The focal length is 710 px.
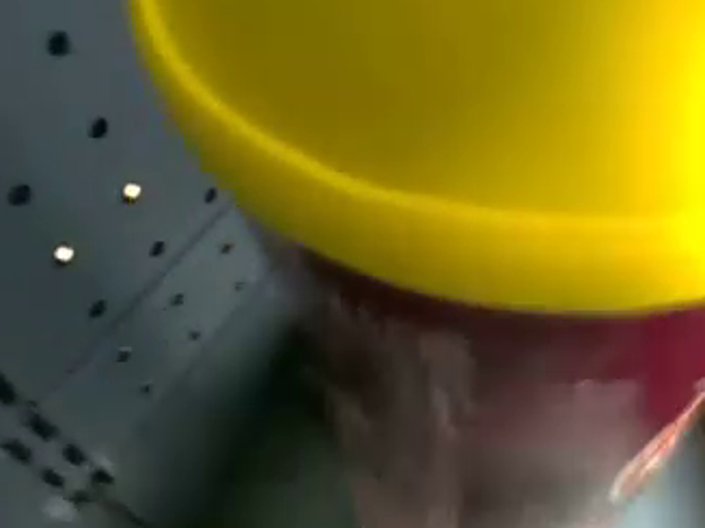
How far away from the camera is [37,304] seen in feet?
0.657

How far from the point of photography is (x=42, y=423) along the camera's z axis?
0.218 meters

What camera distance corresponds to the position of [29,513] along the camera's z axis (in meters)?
0.228

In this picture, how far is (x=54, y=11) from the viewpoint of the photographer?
0.562 feet

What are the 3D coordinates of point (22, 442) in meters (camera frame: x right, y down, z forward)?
(-0.094, 0.052, 0.216)

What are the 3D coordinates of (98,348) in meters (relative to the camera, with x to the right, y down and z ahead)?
(-0.076, 0.026, 0.226)

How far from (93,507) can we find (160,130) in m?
0.128

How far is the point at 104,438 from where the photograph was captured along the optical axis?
244 millimetres

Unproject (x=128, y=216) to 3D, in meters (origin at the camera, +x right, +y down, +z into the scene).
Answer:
(-0.064, -0.013, 0.218)

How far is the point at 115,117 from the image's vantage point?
198 millimetres

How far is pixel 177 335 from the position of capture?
258 mm

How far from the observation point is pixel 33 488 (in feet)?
0.739

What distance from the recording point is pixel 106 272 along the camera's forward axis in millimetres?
218
